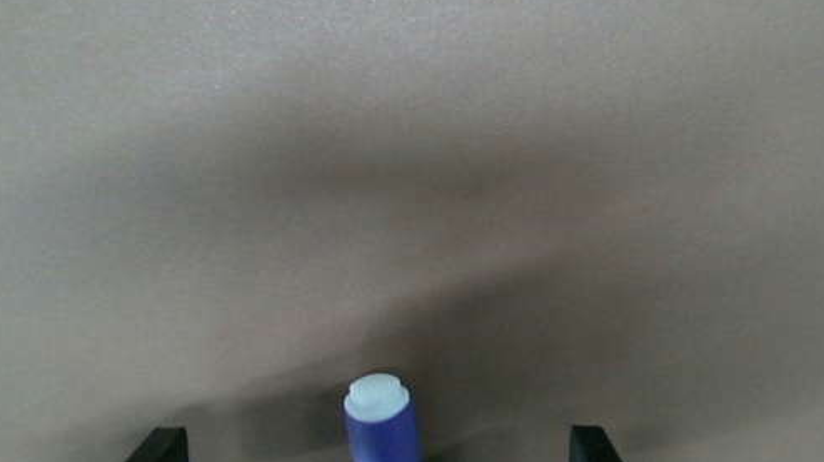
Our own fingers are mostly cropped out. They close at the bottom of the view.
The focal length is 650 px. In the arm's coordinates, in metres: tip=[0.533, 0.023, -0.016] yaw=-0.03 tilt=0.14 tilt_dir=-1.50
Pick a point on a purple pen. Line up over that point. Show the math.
Purple pen: at (379, 419)
Going straight down, the gripper lands at: (380, 441)
Gap right in the image: about 0.001 m
Gap up in the image: about 0.018 m
Image right, in the arm's axes = (cos(yaw), sin(yaw)) = (cos(-0.03), sin(-0.03)) = (1.000, -0.030)
Image up, in the arm's axes = (-sin(yaw), cos(yaw)) = (0.030, 1.000)
Move = gap right * image right + gap up * image up = 0.001 * (1.000, -0.030) + 0.018 * (0.030, 1.000) = (0.002, 0.018) m
New position = tip + move = (0.533, 0.023) + (0.002, 0.018) = (0.535, 0.041) m
Length of the move = sqrt(0.002^2 + 0.018^2) = 0.018 m
Lined up already (within 0.02 m)? 0.018 < 0.02, so yes
